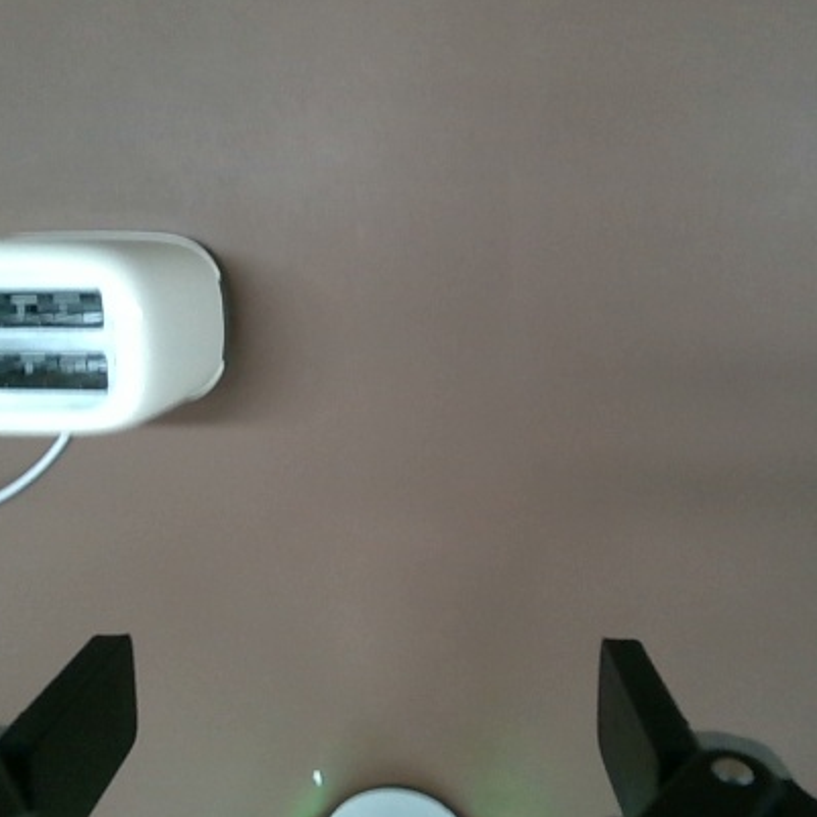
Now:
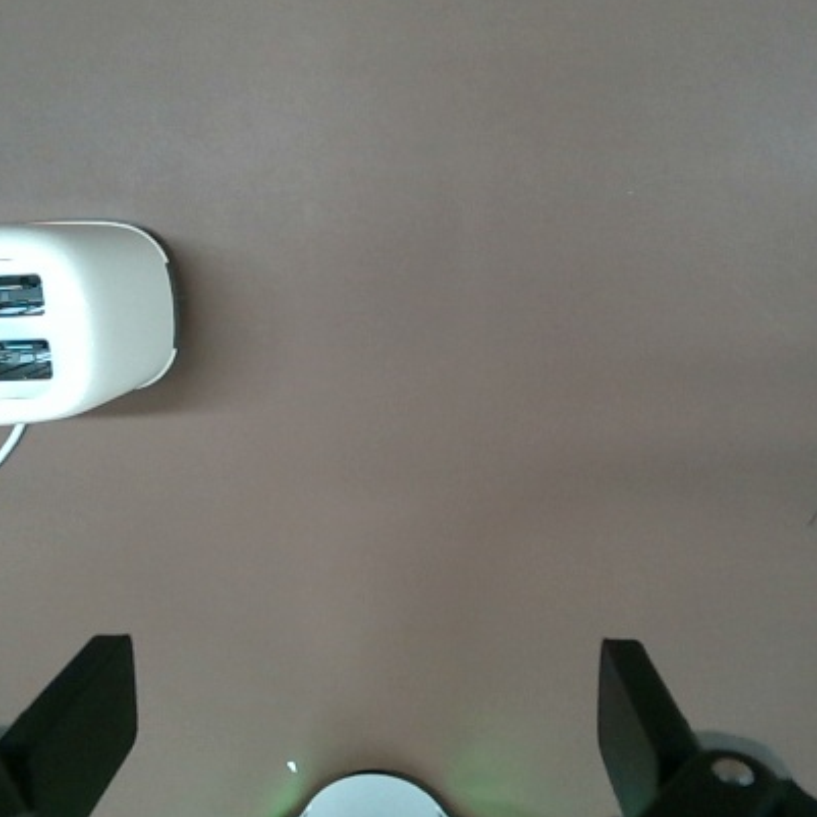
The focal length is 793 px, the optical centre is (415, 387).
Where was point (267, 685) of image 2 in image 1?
[297, 696]
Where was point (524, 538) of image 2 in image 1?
[559, 566]
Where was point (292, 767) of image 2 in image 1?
[317, 778]
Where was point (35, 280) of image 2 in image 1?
[95, 295]
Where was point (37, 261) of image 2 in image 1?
[98, 277]
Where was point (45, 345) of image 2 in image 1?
[102, 357]
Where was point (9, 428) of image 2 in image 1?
[59, 434]
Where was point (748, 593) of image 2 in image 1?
[783, 633]
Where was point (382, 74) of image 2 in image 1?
[439, 101]
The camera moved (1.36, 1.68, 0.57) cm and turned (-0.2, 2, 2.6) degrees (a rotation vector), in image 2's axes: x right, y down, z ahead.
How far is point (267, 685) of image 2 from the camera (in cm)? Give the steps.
In image 1: (297, 696)
Lens distortion: small
With the camera's turn undone = (297, 696) rotated by (0.2, -2, -2.6) degrees = (283, 700)
Shift in x = 283 - 267 = 16 px
Pixels from centre = 283 - 415 = -132 px
Depth = (focal length * move right - pixels from centre * move ahead) / shift = (793 * 1.36 - (-132) * 0.57) / 16 = (1078.48 - (-75.24)) / 16 = 1153.72 / 16 = 72.1 cm
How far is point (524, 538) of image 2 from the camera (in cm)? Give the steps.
In image 1: (559, 566)
Lens distortion: small
With the camera's turn undone = (559, 566) rotated by (0.2, -2, -2.6) degrees = (538, 556)
Shift in y = 556 - 538 = 18 px
Pixels from centre = 556 - 387 = 169 px
Depth = (focal length * move down - pixels from centre * move ahead) / shift = (793 * 1.68 - 169 * 0.57) / 18 = (1332.24 - 96.33) / 18 = 1235.91 / 18 = 68.7 cm
